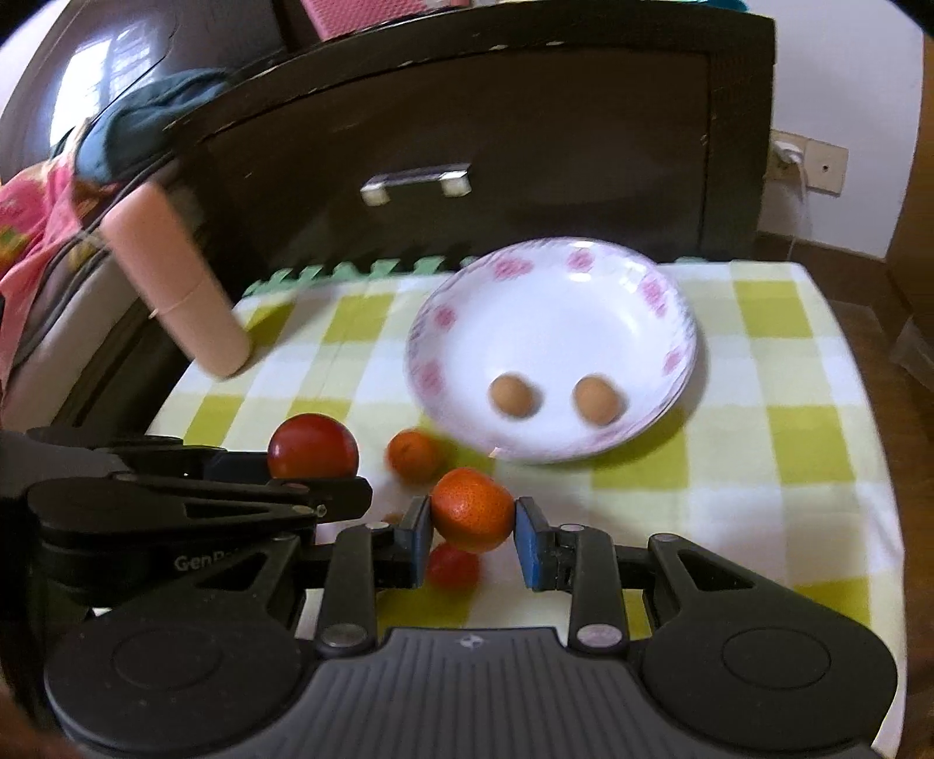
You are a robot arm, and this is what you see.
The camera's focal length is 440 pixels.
Input: quick one: in the image, would the white flowered plate located at (553,312) go down or up to get to the orange located at (471,509)?
Output: down
Input: Which direction, right or left, gets the red fruit located at (309,446) over to the white flowered plate located at (553,312)?
Output: right
Input: Horizontal direction for moving the red fruit located at (309,446) to the orange located at (471,509)? (left/right)
Output: right
Input: In the frame, which way do you look from the red fruit located at (309,446) to find the white flowered plate located at (553,312): down or up?
Output: up
Input: From this view, does the orange located at (471,509) appear narrower than 40 millimeters?
Output: yes
Input: Answer farther or closer: relative to the camera, which way must the orange located at (471,509) move to reach the white flowered plate located at (553,312)?
Output: farther
Input: Tell me: is the red fruit located at (309,446) closer to or farther from the camera than the white flowered plate located at (553,312)?
Output: closer
